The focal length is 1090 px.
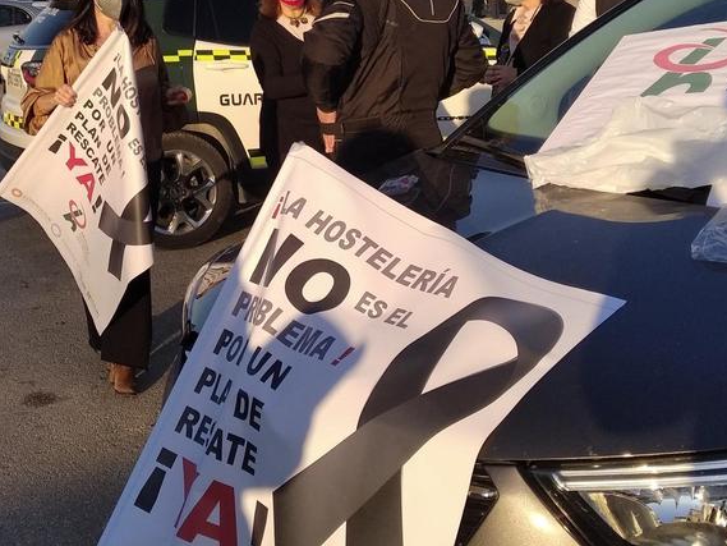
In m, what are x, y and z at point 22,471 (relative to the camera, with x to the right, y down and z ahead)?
(-1.22, 0.71, 3.84)

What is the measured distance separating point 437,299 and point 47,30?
6940 mm

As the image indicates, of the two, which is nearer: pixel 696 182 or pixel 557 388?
pixel 557 388

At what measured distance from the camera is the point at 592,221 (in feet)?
7.82

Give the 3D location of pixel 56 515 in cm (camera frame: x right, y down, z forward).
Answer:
(-100, 80, 353)

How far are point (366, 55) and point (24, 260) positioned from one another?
3255mm

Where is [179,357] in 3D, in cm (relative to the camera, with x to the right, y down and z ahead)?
(-46, 21, 273)

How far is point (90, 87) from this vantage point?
3.94 meters

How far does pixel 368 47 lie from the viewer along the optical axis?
430 cm

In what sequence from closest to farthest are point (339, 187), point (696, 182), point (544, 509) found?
point (544, 509)
point (339, 187)
point (696, 182)

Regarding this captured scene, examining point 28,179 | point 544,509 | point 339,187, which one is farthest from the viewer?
point 28,179

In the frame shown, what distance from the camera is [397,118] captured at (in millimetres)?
4441

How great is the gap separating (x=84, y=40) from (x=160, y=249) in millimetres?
2585

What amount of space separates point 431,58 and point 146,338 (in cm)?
162

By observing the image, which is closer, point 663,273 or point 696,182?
point 663,273

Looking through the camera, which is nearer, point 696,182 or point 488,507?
point 488,507

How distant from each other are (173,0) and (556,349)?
227 inches

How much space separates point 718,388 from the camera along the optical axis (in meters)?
1.73

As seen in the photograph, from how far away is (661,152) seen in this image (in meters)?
2.64

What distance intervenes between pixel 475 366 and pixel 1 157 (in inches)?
257

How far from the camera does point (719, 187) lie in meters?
2.49

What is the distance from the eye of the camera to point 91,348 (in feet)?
16.5

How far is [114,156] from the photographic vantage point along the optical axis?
3.89 meters
